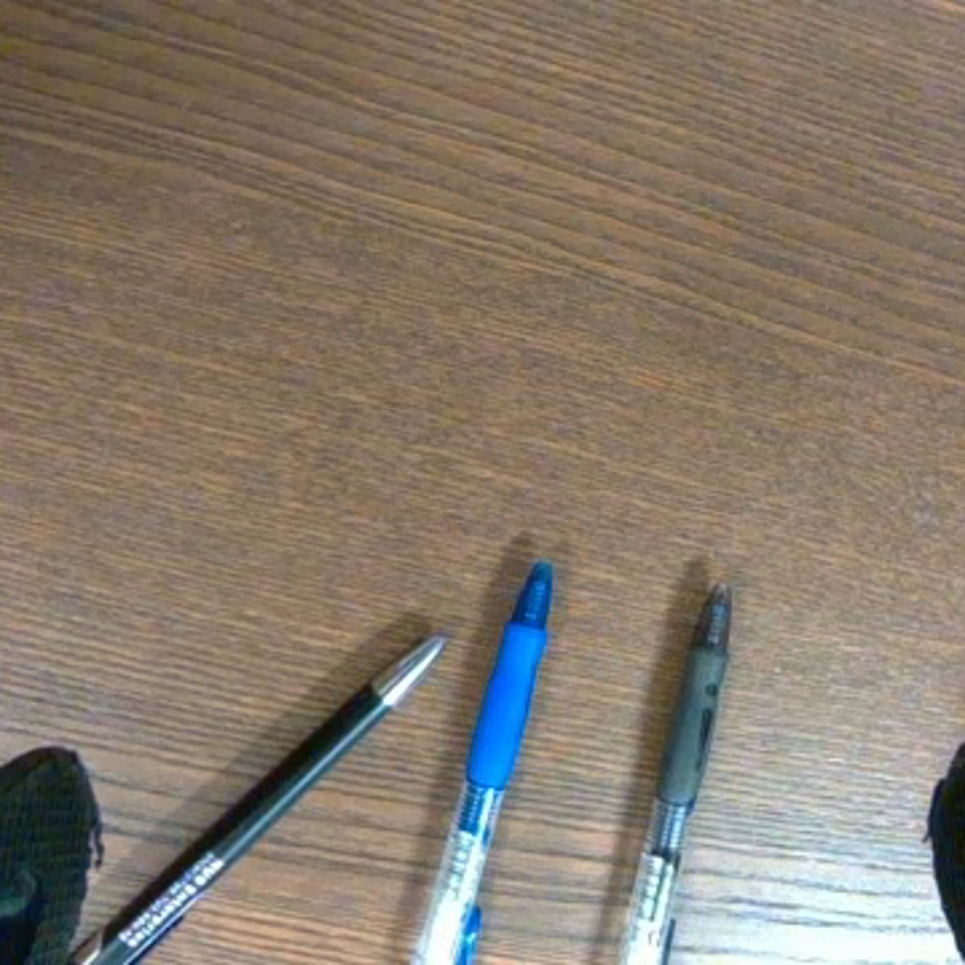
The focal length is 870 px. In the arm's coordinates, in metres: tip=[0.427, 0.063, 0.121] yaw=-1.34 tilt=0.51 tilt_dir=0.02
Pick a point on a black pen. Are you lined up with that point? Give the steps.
Black pen: pixel (146, 920)
Where the gripper would land: (465, 635)
Error right in the picture: about -0.076 m
Error up in the picture: about -0.066 m
Picture right, in the arm's axes = (cos(yaw), sin(yaw)) = (cos(-1.34), sin(-1.34)) = (0.229, -0.973)
Picture up, in the arm's axes = (-sin(yaw), cos(yaw)) = (0.973, 0.229)
Move = error right * picture right + error up * picture up = -0.076 * (0.229, -0.973) + (-0.066) * (0.973, 0.229) = (-0.082, 0.059) m
Target = tip + move = (0.427, 0.063) + (-0.082, 0.059) = (0.345, 0.122) m
Length of the move = sqrt((-0.082)^2 + 0.059^2) = 0.101 m
Lined up (within 0.02 m)? 0.101 >= 0.02, so no
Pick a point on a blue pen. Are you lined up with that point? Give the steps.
Blue pen: pixel (457, 915)
Where the gripper would land: (465, 635)
Error right in the picture: about -0.002 m
Error up in the picture: about -0.069 m
Picture right, in the arm's axes = (cos(yaw), sin(yaw)) = (cos(-1.34), sin(-1.34)) = (0.229, -0.973)
Picture up, in the arm's axes = (-sin(yaw), cos(yaw)) = (0.973, 0.229)
Move = error right * picture right + error up * picture up = -0.002 * (0.229, -0.973) + (-0.069) * (0.973, 0.229) = (-0.068, -0.014) m
Target = tip + move = (0.427, 0.063) + (-0.068, -0.014) = (0.359, 0.049) m
Length of the move = sqrt((-0.068)^2 + (-0.014)^2) = 0.069 m
Lined up (within 0.02 m)? 0.069 >= 0.02, so no
